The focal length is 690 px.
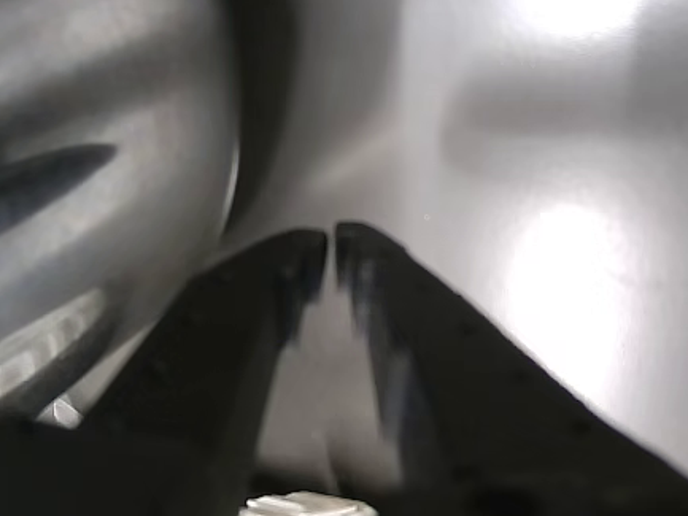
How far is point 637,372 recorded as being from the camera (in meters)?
0.141

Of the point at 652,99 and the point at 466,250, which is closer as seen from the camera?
the point at 652,99

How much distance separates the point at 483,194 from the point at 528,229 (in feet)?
0.040

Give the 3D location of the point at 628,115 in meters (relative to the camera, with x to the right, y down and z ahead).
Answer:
(0.053, -0.027, 0.117)

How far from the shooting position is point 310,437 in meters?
0.231

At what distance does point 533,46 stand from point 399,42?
0.030 m

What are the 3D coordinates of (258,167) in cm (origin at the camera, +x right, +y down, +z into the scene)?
(-2.3, -2.5, 18.5)

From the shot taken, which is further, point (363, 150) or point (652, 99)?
point (363, 150)

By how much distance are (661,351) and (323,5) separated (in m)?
0.107

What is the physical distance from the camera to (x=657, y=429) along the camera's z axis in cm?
14.3

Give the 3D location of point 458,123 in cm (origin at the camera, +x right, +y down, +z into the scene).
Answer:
(2.4, -2.9, 14.1)

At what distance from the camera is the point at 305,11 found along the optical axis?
14.9 centimetres

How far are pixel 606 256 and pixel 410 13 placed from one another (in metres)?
0.065

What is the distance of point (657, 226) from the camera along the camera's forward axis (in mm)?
124

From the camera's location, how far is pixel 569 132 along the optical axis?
12.7cm

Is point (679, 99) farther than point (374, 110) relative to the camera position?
No

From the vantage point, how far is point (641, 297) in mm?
132

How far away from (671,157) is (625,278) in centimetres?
2.9

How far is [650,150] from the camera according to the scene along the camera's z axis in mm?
117

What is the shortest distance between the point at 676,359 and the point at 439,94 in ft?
0.251

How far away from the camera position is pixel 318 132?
0.166 meters
